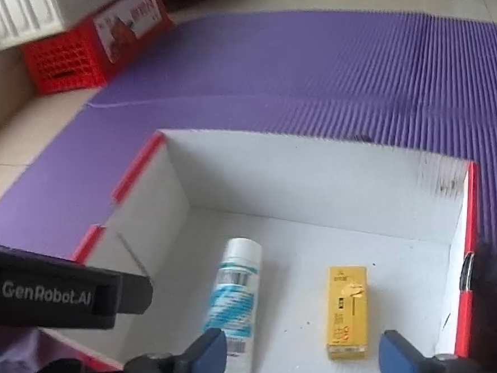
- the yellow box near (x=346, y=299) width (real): 30 millimetres.
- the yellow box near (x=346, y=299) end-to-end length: 73 millimetres.
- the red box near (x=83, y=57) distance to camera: 738 millimetres.
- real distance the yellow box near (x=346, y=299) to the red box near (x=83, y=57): 781 millimetres.
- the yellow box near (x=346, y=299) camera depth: 324 millimetres.
